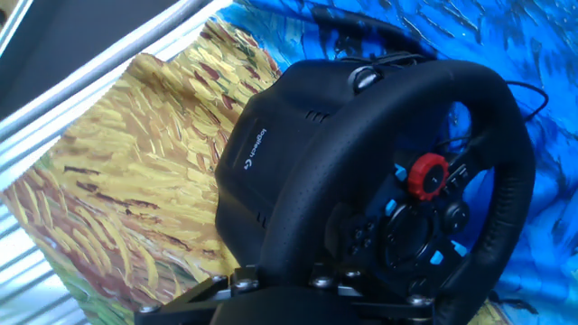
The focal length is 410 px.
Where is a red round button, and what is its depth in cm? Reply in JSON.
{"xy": [428, 175], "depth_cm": 29.3}
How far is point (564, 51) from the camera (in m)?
0.47
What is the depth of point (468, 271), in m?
0.37
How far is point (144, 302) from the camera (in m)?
0.54
